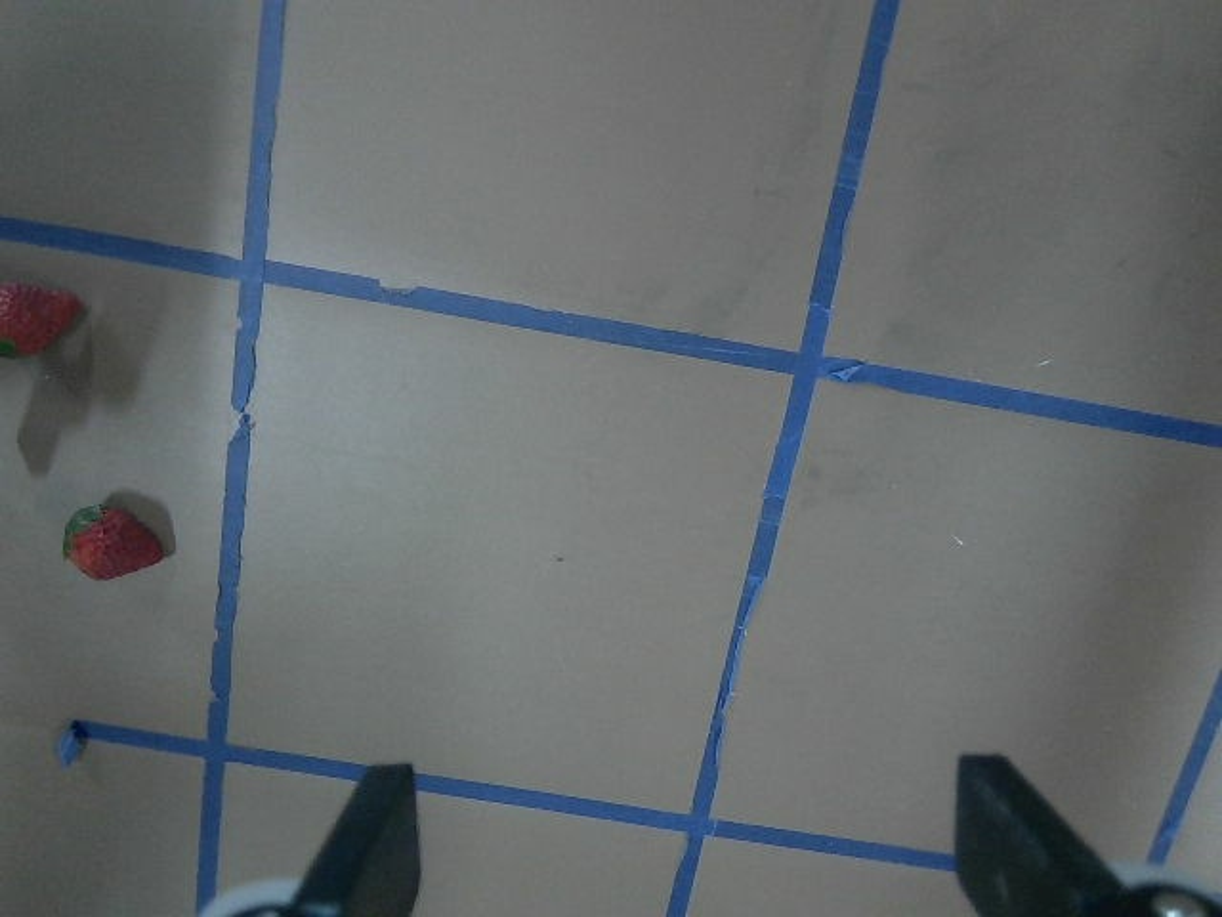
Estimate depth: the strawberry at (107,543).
about 38.2 cm
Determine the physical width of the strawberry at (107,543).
about 3.6 cm
